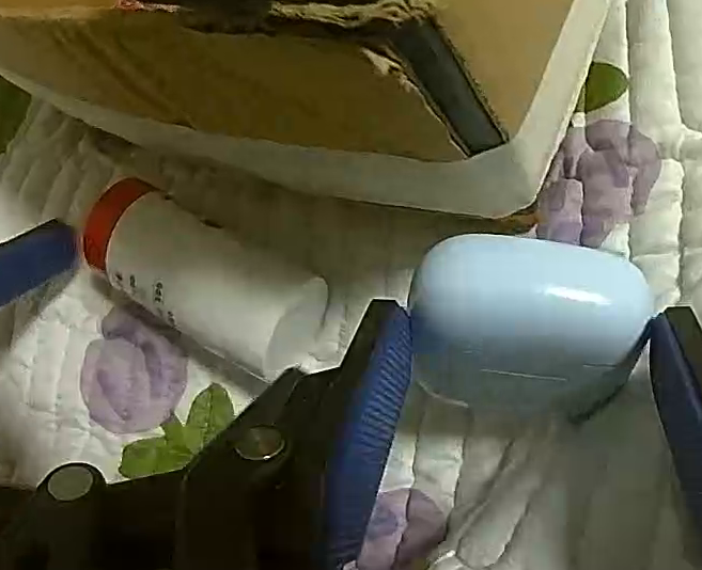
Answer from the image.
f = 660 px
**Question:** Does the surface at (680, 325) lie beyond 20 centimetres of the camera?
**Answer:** No

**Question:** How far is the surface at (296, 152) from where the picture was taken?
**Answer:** ~15.2 centimetres

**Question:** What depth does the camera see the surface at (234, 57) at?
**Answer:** ~10.8 centimetres

